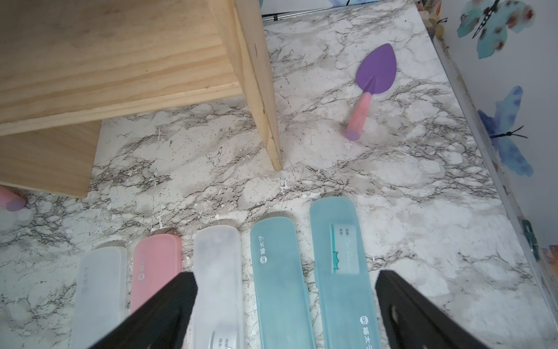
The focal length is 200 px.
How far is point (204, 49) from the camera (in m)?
0.17
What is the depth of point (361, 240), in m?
0.30
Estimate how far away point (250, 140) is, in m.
0.38
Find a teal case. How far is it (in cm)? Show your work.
Pixel: (282, 288)
Opposite edges: (255, 287), (304, 281)
Apparent size = sqrt((304 - 255)^2 + (287 - 281)^2) = 49 px
Physical size ≈ 7.6 cm
Distance = focal length * physical size / apparent size = 200 * 7.6 / 49 = 31.0 cm
